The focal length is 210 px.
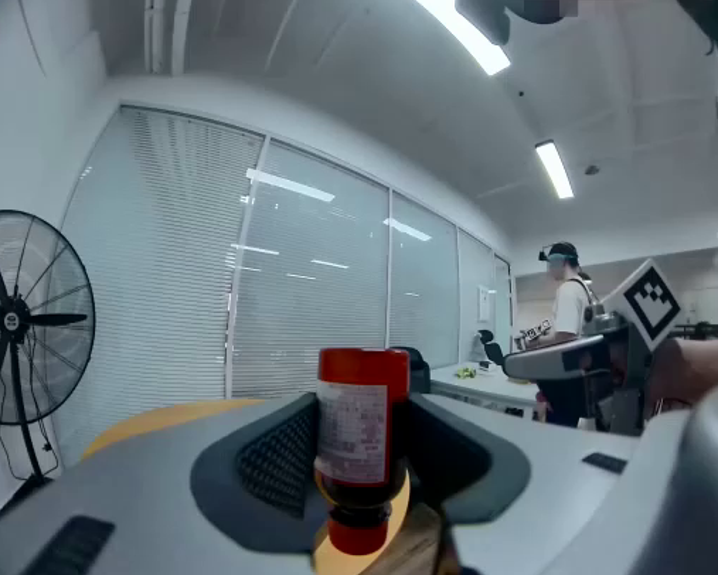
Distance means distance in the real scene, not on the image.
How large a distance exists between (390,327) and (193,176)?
165.4 centimetres

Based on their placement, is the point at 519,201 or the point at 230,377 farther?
the point at 519,201

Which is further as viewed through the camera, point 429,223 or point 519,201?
point 519,201

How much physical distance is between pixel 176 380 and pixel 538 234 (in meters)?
5.06

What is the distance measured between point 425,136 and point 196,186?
8.354ft

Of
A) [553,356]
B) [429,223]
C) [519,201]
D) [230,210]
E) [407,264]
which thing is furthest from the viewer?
[519,201]

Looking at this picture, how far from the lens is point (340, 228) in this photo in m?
1.49

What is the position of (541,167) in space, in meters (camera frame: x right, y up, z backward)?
(2.667, 1.773, -2.337)

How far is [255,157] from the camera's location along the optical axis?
3.852ft

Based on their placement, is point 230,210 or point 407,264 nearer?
point 230,210

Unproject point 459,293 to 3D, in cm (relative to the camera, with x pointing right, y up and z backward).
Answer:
(113.8, -6.8, -228.8)

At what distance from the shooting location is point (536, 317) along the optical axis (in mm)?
3244

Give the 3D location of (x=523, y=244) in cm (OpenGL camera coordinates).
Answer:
(310.4, 83.6, -344.0)

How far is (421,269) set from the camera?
193.2 centimetres

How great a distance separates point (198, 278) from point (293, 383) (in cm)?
78.9

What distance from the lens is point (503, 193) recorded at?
3076mm

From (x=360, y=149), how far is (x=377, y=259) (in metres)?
1.02

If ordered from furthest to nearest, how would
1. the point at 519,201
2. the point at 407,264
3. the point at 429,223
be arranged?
the point at 519,201 → the point at 429,223 → the point at 407,264

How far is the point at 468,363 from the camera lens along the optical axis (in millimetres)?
2142

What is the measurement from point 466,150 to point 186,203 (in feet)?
10.26

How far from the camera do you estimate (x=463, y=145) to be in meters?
2.34

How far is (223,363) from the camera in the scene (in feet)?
3.17

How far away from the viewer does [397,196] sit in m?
1.88
